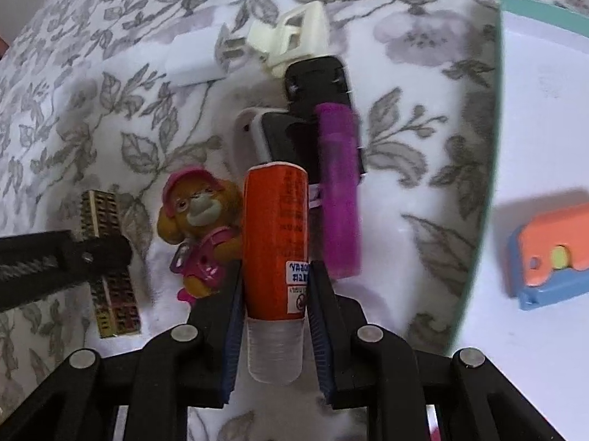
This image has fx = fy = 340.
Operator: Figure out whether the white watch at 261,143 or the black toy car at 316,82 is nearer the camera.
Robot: The white watch
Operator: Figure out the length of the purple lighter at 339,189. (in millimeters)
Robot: 80 millimeters
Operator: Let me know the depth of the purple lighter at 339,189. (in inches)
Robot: 5.9 inches
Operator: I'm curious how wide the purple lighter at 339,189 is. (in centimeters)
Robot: 1.8 centimeters
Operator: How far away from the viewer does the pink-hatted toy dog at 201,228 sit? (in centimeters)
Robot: 16.3 centimeters
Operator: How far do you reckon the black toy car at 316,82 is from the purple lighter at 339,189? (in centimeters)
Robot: 5.8 centimeters
